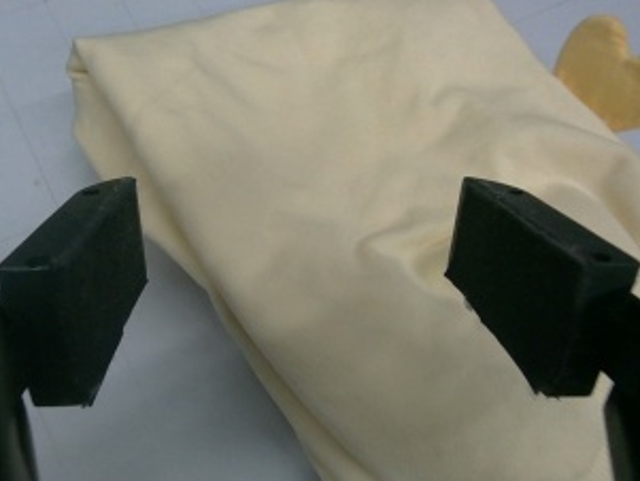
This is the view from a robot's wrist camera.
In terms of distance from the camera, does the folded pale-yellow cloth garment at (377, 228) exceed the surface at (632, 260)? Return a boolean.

true

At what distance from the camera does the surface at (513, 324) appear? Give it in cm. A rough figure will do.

9

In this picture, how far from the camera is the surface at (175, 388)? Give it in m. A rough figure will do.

0.14

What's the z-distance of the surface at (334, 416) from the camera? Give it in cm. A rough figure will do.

11

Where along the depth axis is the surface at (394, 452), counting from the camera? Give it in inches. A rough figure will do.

4

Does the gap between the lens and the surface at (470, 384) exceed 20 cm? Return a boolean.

false

